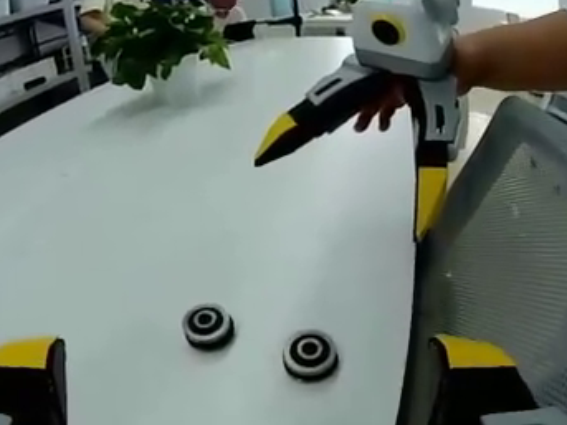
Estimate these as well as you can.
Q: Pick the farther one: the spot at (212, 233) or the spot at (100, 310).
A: The spot at (212, 233).
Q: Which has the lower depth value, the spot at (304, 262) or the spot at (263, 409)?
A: The spot at (263, 409).
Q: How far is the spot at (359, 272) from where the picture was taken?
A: Around 35.4 cm.
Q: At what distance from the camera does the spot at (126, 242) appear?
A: Around 41.3 cm.
